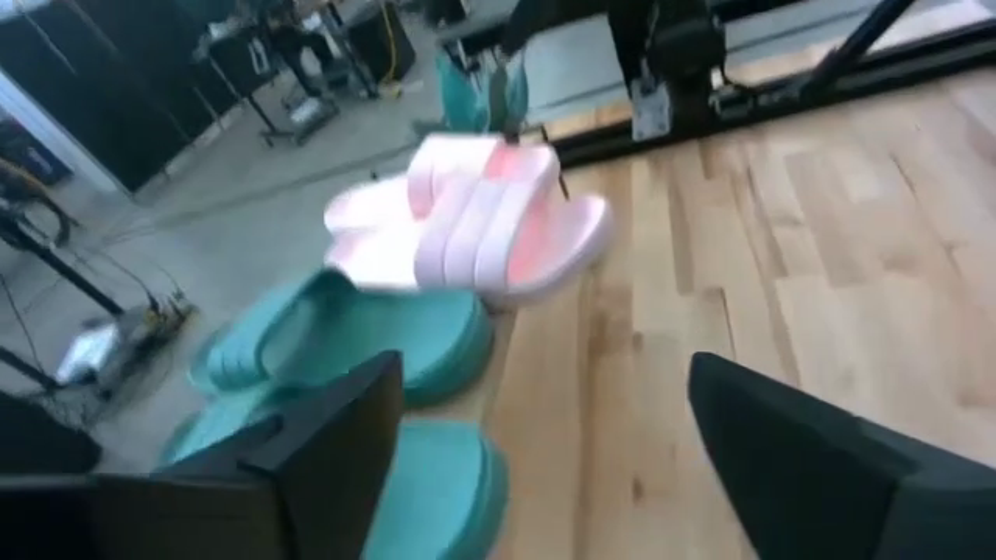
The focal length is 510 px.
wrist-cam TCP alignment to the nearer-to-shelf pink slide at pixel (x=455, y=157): Left 2.1 inches and up 0.4 inches
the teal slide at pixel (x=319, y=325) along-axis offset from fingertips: 9.1 inches
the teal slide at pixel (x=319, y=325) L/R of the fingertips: Left
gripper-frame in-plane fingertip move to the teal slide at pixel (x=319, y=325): Left 5.6 inches and down 3.7 inches
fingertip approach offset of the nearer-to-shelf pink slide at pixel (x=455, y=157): 13.9 inches
